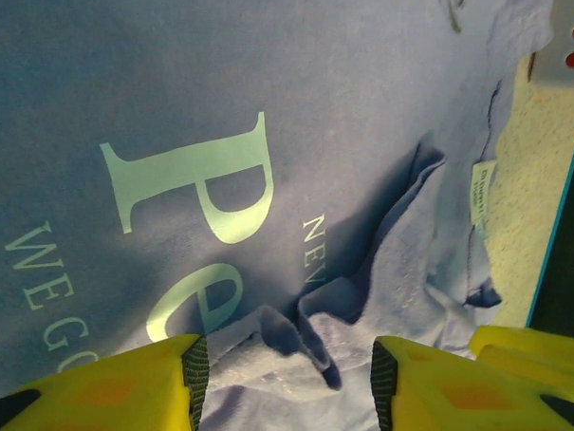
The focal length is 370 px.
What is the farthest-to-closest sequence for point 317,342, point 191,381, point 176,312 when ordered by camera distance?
point 317,342
point 176,312
point 191,381

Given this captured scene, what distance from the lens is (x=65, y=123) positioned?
0.243 ft

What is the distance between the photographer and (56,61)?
70mm

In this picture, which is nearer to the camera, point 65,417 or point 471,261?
point 65,417

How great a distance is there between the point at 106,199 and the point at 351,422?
0.562ft

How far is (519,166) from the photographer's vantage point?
0.266m

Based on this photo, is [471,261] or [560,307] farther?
[560,307]

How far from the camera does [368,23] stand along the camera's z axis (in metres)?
0.124

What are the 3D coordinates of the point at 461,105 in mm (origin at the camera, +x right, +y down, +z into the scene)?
(86, -54, 182)

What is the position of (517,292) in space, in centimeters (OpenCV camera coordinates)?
(23.3, 7.8, 37.2)

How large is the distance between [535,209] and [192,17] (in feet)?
1.129

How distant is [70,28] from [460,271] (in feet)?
0.804

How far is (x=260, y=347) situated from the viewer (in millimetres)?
112

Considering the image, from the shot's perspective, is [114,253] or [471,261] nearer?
[114,253]

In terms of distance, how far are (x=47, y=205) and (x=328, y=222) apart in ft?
0.298

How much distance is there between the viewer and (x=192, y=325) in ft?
0.359

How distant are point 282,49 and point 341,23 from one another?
1.01 inches

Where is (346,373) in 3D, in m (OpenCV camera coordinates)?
(0.027, 0.072, 0.168)

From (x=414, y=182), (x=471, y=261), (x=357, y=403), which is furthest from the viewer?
(x=471, y=261)

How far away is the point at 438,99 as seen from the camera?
166 millimetres

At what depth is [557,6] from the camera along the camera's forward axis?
0.215 meters

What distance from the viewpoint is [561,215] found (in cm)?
44.7

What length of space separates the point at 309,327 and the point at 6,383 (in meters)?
0.088
